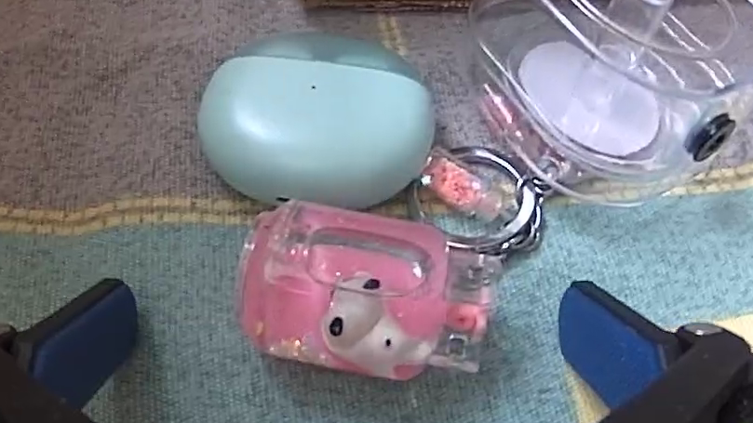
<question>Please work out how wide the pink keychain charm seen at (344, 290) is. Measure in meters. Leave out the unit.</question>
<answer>0.03</answer>
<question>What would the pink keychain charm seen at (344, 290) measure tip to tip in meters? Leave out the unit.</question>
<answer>0.05</answer>
